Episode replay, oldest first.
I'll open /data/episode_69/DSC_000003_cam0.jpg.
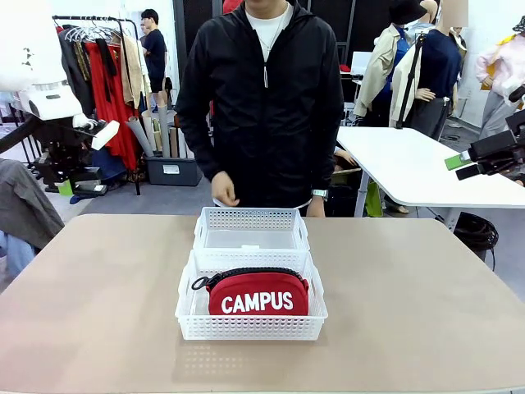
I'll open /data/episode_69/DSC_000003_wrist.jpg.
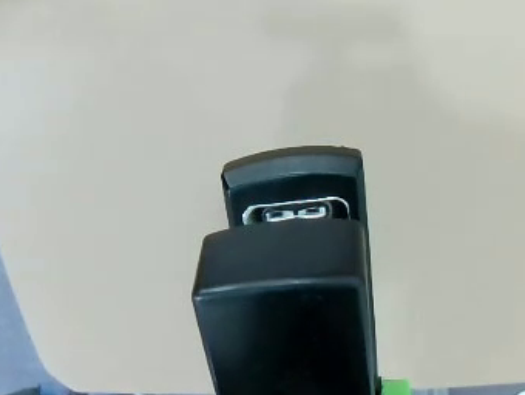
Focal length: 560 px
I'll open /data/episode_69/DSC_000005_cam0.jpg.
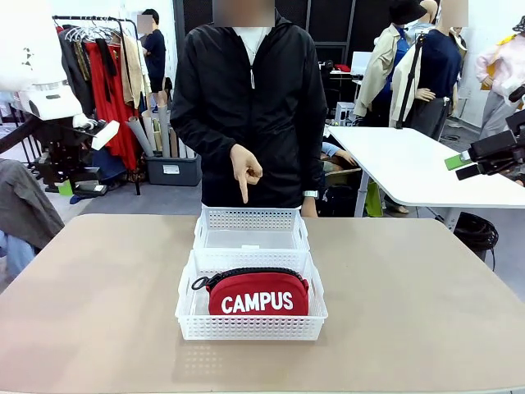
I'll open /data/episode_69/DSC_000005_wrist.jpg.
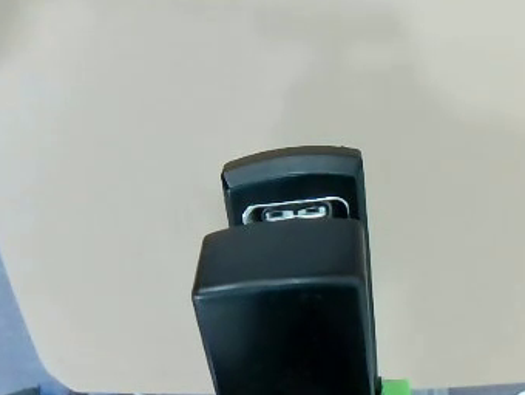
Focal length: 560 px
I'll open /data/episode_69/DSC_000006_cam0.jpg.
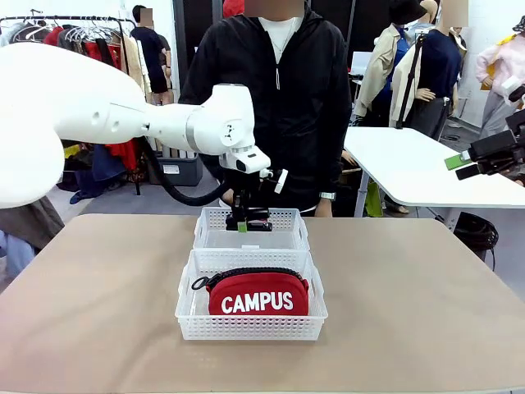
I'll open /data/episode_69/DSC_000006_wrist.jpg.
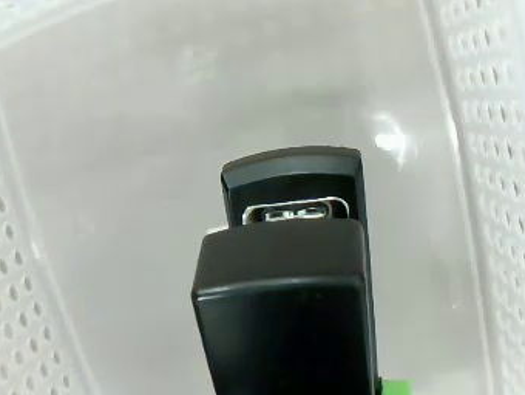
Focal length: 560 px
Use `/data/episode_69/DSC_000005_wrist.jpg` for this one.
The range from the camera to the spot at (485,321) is thirty-eight centimetres.
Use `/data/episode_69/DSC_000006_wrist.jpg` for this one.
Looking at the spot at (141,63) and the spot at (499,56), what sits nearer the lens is the spot at (499,56).
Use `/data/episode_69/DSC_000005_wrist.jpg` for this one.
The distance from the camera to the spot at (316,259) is nine centimetres.
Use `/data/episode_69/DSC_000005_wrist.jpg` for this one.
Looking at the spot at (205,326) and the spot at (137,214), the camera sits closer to the spot at (205,326).
